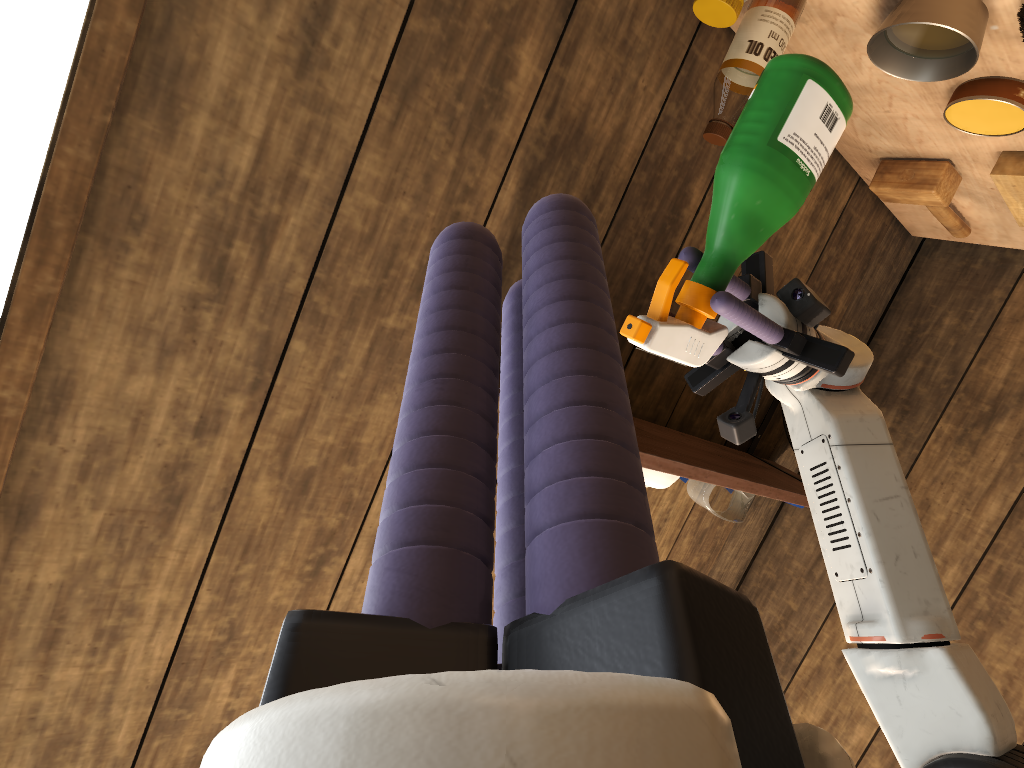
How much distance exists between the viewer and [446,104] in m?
0.690

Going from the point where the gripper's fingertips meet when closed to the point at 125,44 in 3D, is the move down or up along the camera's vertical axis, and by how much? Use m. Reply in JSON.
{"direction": "up", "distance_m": 0.276}

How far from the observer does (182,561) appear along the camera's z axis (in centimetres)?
72.4

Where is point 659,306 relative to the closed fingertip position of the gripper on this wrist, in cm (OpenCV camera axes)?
(10.6, -2.4, 27.0)

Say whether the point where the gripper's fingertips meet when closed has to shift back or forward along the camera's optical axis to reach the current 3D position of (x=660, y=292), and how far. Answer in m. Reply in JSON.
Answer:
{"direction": "forward", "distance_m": 0.269}

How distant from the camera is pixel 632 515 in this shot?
67 mm

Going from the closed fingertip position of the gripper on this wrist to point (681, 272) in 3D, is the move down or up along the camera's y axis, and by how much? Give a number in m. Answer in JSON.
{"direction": "up", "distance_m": 0.047}

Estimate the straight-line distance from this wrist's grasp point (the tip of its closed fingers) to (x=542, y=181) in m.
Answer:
0.707

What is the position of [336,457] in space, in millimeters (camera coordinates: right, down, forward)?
(-248, 104, 782)

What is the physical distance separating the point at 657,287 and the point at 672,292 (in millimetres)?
12

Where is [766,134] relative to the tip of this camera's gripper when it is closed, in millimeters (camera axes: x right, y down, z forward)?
(172, -137, 242)

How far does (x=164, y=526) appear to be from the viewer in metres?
0.697

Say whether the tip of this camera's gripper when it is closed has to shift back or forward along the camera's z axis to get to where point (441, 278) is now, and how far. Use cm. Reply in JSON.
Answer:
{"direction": "back", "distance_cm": 2.6}

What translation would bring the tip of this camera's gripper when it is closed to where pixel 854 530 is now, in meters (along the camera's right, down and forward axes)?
(0.303, 0.164, 0.356)

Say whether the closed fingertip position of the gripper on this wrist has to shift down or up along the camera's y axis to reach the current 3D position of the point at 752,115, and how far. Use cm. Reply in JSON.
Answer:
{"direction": "up", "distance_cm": 15.5}

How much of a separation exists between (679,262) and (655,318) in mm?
43

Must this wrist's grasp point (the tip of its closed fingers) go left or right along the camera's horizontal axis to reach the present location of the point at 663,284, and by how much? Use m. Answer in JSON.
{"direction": "right", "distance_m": 0.109}

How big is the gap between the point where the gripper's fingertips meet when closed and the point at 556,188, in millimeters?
721

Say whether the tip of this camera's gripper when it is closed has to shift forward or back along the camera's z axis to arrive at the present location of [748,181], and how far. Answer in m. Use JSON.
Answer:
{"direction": "forward", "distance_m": 0.250}

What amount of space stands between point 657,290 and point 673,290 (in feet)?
0.039
